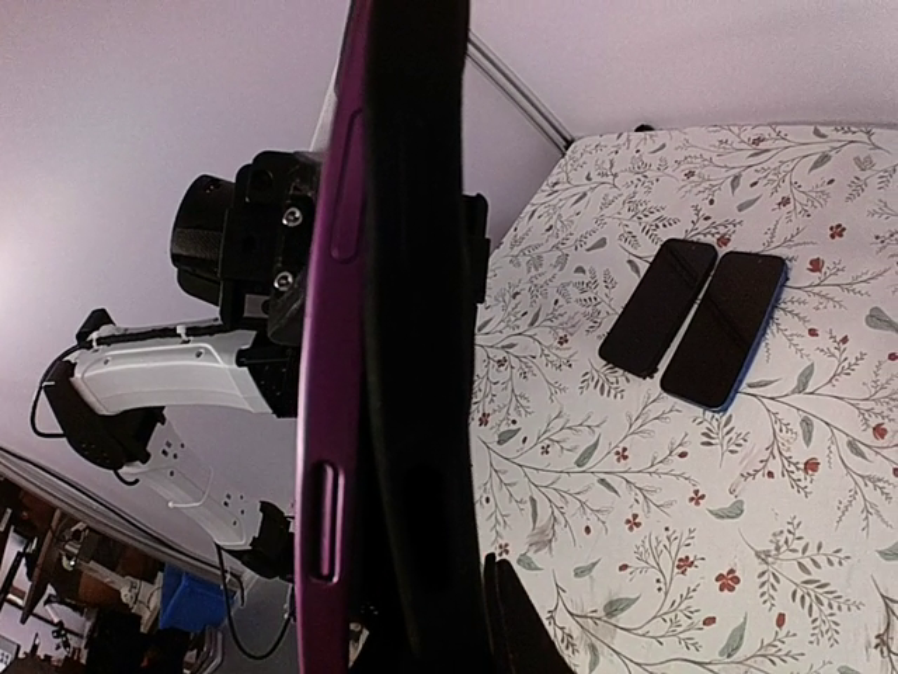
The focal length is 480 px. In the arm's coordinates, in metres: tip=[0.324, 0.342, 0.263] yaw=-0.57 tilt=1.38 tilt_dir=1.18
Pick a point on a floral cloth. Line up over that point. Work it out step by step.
Floral cloth: pixel (678, 537)
Where the gripper would land: (749, 644)
Gap right in the image ~ -0.027 m
Gap up in the image ~ 0.094 m
Image right, in the arm's axes = (cos(yaw), sin(yaw)) = (cos(-0.57), sin(-0.57)) = (0.842, -0.540)
Image up, in the arm's axes = (-sin(yaw), cos(yaw)) = (0.540, 0.842)
Move = gap right * image right + gap up * image up = -0.027 * (0.842, -0.540) + 0.094 * (0.540, 0.842) = (0.028, 0.094) m
New position = tip + move = (0.324, 0.342) + (0.028, 0.094) = (0.352, 0.436) m
Distance to move = sqrt(0.028**2 + 0.094**2) = 0.098 m
Lined up to begin with (within 0.02 m)? 0.098 >= 0.02, so no
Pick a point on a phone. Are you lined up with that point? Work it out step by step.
Phone: pixel (706, 371)
Where the gripper would land: (749, 644)
Gap right in the image ~ 0.043 m, after correcting for the viewing angle (in raw pixels, the point is left of the landing spot)
Gap up in the image ~ 0.205 m
Image right, in the arm's axes = (cos(yaw), sin(yaw)) = (cos(-0.57), sin(-0.57)) = (0.842, -0.540)
Image up, in the arm's axes = (-sin(yaw), cos(yaw)) = (0.540, 0.842)
Move = gap right * image right + gap up * image up = 0.043 * (0.842, -0.540) + 0.205 * (0.540, 0.842) = (0.147, 0.149) m
New position = tip + move = (0.324, 0.342) + (0.147, 0.149) = (0.471, 0.491) m
Distance to move = sqrt(0.147**2 + 0.149**2) = 0.209 m
Lined up (within 0.02 m)? 0.209 >= 0.02, so no
